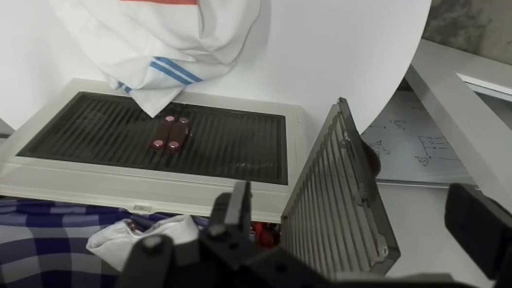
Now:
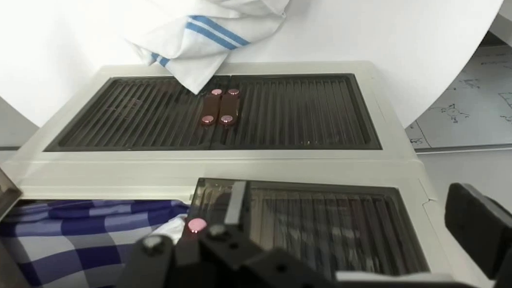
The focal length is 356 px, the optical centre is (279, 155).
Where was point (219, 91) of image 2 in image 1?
[172, 118]
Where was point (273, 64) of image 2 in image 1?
[221, 98]
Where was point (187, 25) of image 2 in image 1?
[151, 63]
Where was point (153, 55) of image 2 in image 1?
[120, 83]
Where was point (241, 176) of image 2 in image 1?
[177, 195]
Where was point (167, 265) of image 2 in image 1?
on the gripper
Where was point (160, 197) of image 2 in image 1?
[110, 204]
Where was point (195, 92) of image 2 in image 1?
[152, 116]
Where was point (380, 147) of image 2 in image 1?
[286, 183]
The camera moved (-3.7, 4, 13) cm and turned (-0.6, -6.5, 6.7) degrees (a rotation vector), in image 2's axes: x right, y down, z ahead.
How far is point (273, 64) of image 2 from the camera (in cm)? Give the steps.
Same point in image 1: (221, 98)
Lens distortion: small
Corrected for the turn = (221, 98) rotated by (0.6, 6.5, -6.7) degrees = (255, 100)
Disparity in y = 100 − 64 = 36 px
Pixels from centre = 100 − 155 = -55 px
Depth = (focal length × move down − pixels from centre × move ahead) / disparity = (356 × 4 − (-55) × 13) / 36 = (1424 − (-715)) / 36 = 2139 / 36 = 59.4 cm
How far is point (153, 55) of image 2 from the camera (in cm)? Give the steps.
Same point in image 1: (120, 83)
Lens distortion: small
Corrected for the turn = (120, 83) rotated by (0.6, 6.5, -6.7) degrees = (159, 98)
Disparity in y = 98 − 55 = 43 px
Pixels from centre = 98 − 155 = -57 px
Depth = (focal length × move down − pixels from centre × move ahead) / disparity = (356 × 4 − (-57) × 13) / 43 = (1424 − (-741)) / 43 = 2165 / 43 = 50.3 cm
